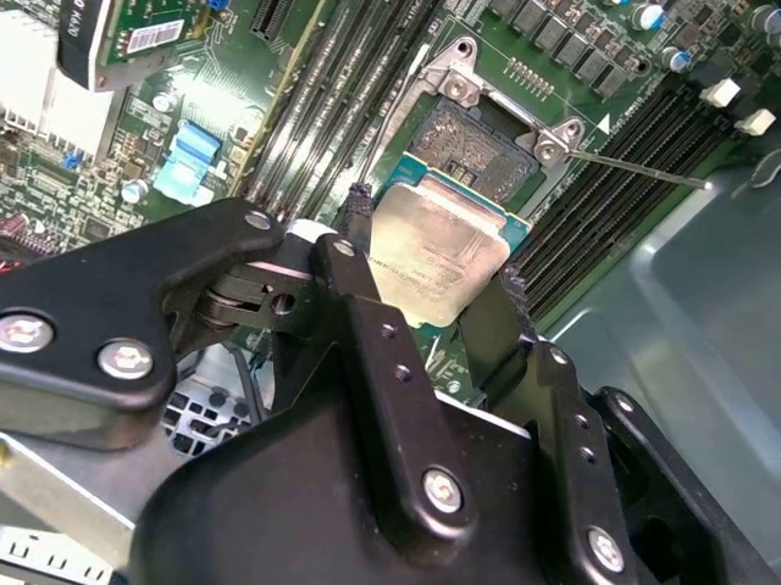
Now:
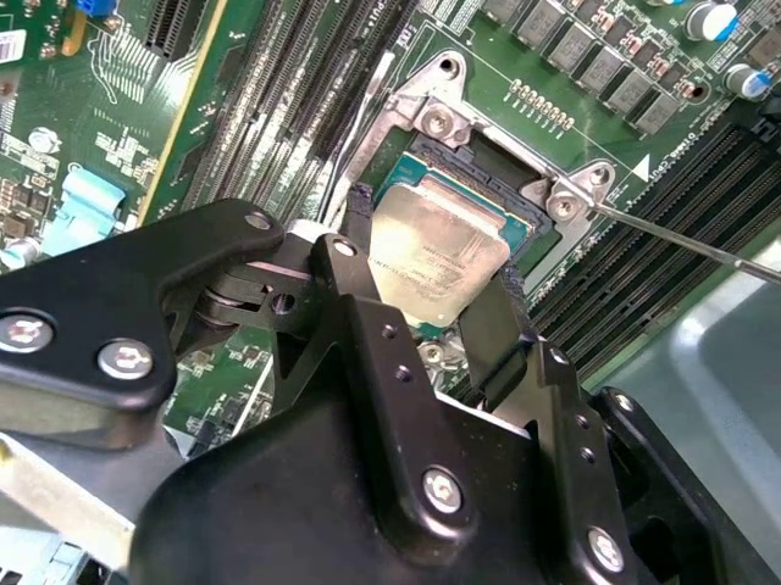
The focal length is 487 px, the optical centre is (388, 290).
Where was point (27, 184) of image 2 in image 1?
[145, 137]
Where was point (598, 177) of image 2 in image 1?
[572, 131]
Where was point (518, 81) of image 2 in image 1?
[513, 58]
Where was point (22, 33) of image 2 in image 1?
[182, 22]
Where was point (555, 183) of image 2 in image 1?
[541, 134]
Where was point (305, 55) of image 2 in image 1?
[362, 39]
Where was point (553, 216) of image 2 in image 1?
[539, 159]
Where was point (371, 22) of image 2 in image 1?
[410, 16]
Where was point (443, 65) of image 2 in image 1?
[460, 47]
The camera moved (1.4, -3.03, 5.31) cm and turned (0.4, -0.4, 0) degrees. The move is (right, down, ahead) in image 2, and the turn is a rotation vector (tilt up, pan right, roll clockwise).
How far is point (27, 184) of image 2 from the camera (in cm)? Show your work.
Same point in image 1: (145, 137)
Lens distortion: small
Without the rotation = (145, 137) rotated by (-0.4, 0.4, 0) degrees = (150, 141)
Parallax in x = 150 - 27 = 123 px
Pixels from centre = 150 - 388 = -238 px
Depth = (focal length × move right - pixels from centre × move ahead) / parallax = (487 × 1.4 - (-238) × 5.31) / 123 = (681.8 - (-1263.78)) / 123 = 1945.58 / 123 = 15.8 cm
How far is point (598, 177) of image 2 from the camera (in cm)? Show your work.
Same point in image 1: (572, 131)
Lens distortion: small
Without the rotation = (572, 131) rotated by (-0.4, 0.4, 0) degrees = (575, 134)
Parallax in y = 134 - 177 = -43 px
Pixels from centre = 134 - 290 = -156 px
Depth = (focal length × move down - pixels from centre × move ahead) / parallax = (487 × (-3.03) - (-156) × 5.31) / (-43) = (-1475.61 - (-828.36)) / (-43) = -647.25 / (-43) = 15.1 cm
